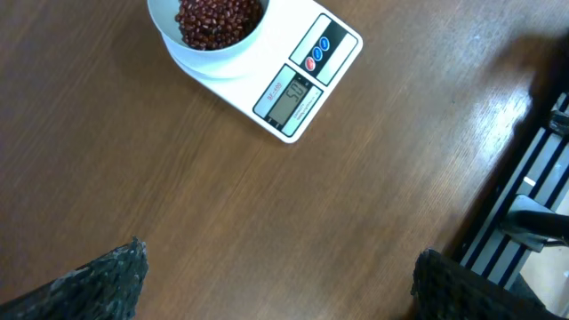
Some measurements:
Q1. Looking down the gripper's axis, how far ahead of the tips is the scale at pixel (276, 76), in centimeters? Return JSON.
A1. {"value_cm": 26.9}

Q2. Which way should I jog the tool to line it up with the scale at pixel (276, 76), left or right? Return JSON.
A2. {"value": "left"}

